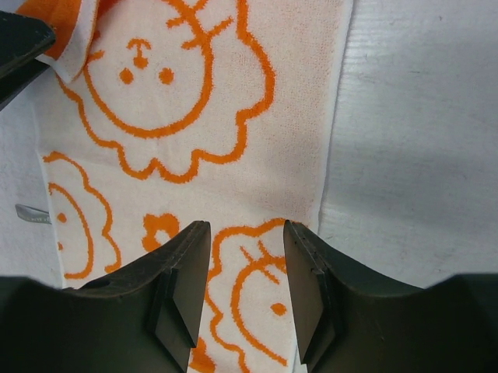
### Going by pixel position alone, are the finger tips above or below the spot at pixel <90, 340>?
above

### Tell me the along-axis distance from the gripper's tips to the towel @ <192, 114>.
about 83mm

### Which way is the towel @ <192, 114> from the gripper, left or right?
left

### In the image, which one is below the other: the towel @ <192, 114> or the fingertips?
the fingertips

